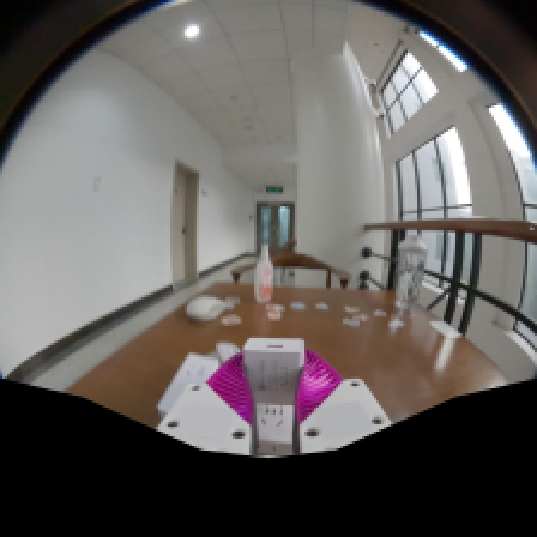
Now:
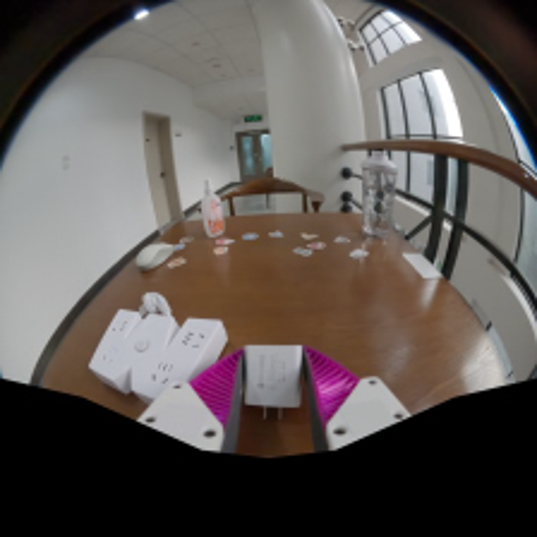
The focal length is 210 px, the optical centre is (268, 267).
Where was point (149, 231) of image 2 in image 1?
[163, 284]
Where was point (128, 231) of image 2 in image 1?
[143, 277]
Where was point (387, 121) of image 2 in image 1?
[400, 196]
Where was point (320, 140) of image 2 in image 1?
[344, 219]
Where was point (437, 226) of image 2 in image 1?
[453, 299]
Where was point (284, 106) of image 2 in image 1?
[314, 182]
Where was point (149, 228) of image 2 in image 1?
[163, 282]
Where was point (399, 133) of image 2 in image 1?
[411, 208]
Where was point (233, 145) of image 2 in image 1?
[253, 214]
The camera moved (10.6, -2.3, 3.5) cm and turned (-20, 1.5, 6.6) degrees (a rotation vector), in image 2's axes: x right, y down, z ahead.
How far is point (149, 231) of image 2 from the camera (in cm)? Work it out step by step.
Match in image 1: (163, 284)
Lens distortion: too large to triangulate
Estimated depth ≈ 272.0 cm
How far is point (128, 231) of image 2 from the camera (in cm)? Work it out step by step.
Match in image 1: (143, 277)
Lens distortion: too large to triangulate
Estimated depth ≈ 222.0 cm
